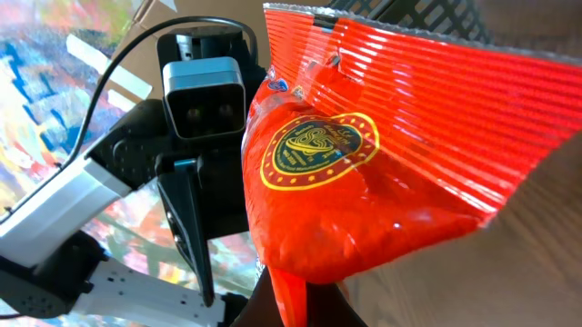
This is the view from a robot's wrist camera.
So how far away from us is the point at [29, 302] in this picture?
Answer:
32.9cm
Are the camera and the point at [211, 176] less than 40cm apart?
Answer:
yes
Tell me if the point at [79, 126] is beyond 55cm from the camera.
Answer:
yes
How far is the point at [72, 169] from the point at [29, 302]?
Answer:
18.4cm
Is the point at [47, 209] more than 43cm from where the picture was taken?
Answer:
no
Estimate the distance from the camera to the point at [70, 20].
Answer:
72.6cm
